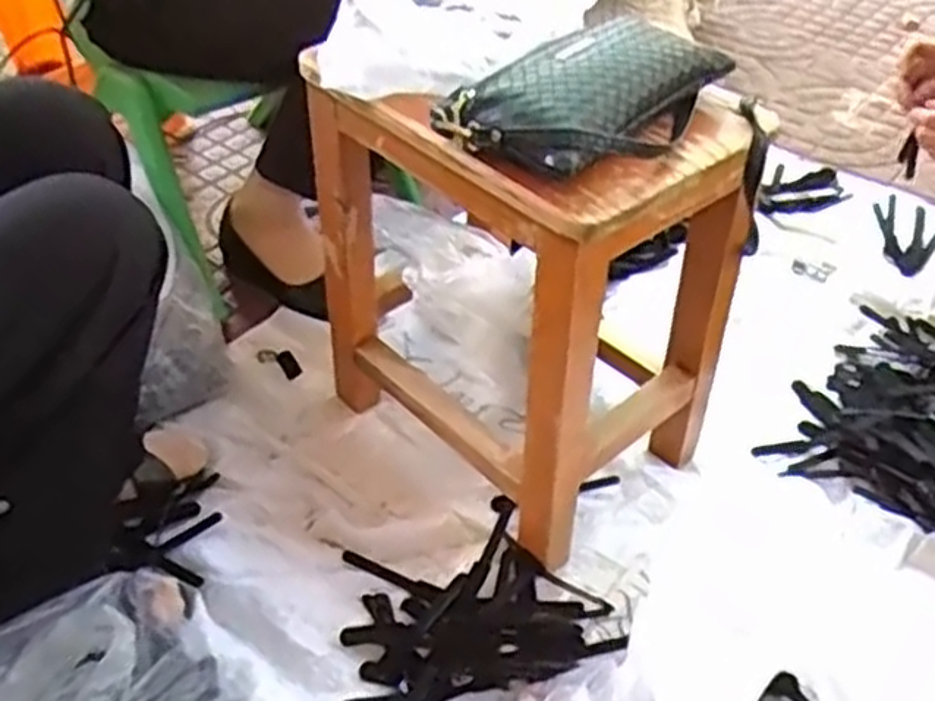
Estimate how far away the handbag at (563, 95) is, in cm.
68.9
